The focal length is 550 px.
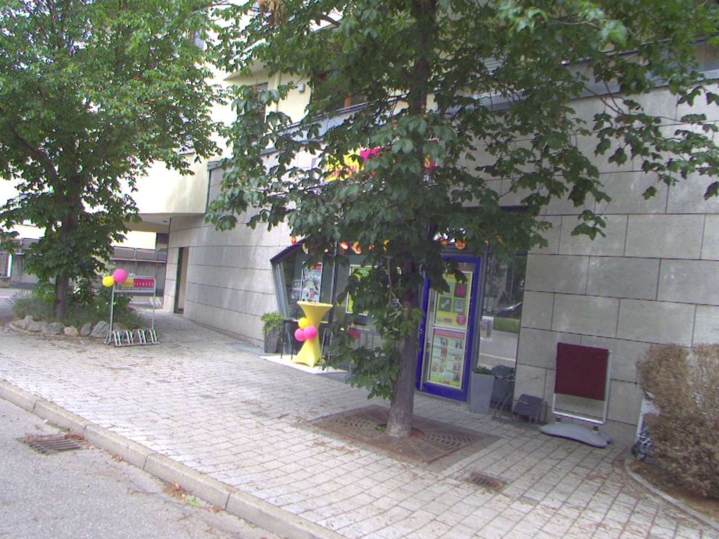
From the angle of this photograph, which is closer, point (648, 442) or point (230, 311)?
point (648, 442)

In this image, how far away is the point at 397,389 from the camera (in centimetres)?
628

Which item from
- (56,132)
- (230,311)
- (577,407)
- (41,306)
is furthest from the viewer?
(230,311)

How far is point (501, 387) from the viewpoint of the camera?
27.1 ft

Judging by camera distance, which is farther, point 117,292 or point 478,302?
point 117,292

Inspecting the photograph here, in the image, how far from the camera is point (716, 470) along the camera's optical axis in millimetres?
5028

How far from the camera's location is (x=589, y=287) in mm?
7392

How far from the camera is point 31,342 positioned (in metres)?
9.35

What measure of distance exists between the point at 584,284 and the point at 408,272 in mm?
2644

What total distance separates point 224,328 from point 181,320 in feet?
8.37

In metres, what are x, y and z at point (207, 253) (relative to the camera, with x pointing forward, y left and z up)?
(14.58, 4.13, 0.41)

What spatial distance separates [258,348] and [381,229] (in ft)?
23.3

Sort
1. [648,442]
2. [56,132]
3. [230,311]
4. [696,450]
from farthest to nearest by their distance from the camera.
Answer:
[230,311]
[56,132]
[648,442]
[696,450]

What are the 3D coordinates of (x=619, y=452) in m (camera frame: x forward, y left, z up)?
(6.64, -3.09, -2.10)

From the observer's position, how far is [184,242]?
53.8 ft

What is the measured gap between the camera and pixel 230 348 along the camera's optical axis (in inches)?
436

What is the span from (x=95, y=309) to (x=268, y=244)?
445 cm

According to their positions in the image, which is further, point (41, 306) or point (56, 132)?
point (41, 306)

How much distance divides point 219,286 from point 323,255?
333 inches

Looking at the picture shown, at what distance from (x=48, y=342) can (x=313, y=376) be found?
499 cm

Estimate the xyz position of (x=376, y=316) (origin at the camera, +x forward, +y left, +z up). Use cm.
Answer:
(573, -17, -48)

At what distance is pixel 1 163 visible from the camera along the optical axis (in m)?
10.1

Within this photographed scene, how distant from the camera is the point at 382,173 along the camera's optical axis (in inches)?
168
